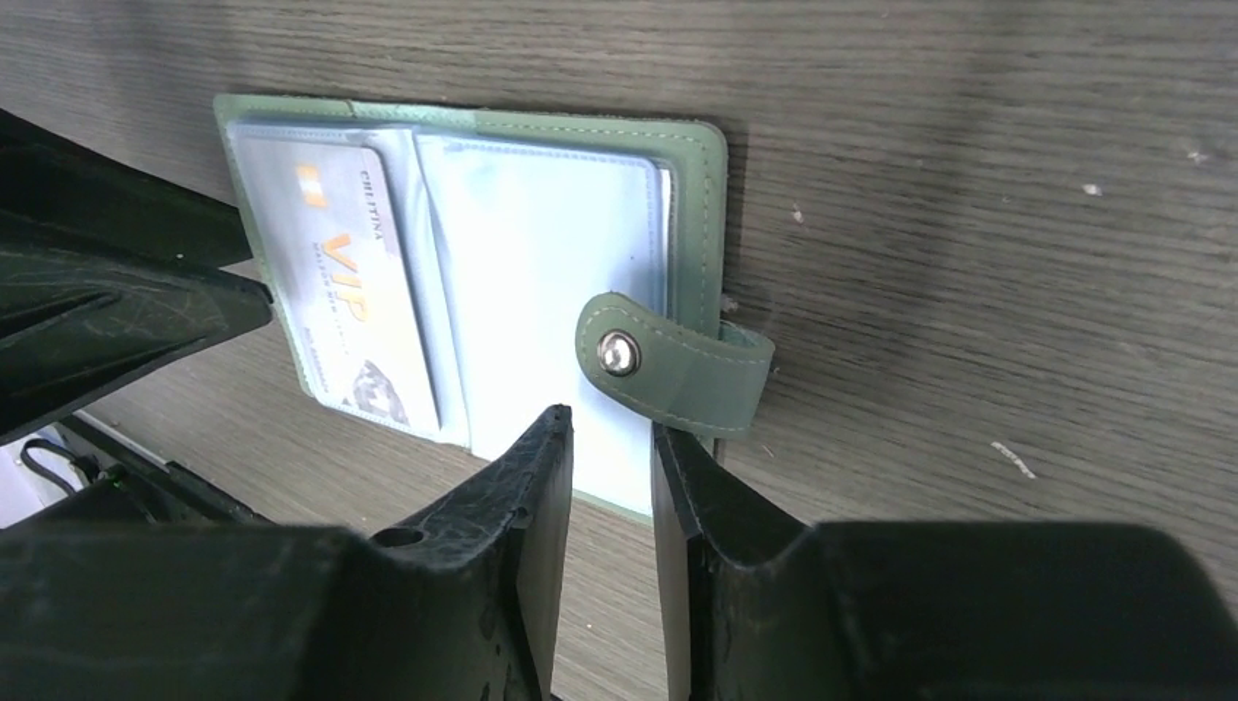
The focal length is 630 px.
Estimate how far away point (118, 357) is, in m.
0.170
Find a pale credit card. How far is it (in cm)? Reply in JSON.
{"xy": [316, 183], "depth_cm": 16.5}
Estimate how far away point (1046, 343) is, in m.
0.107
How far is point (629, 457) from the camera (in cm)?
16.2
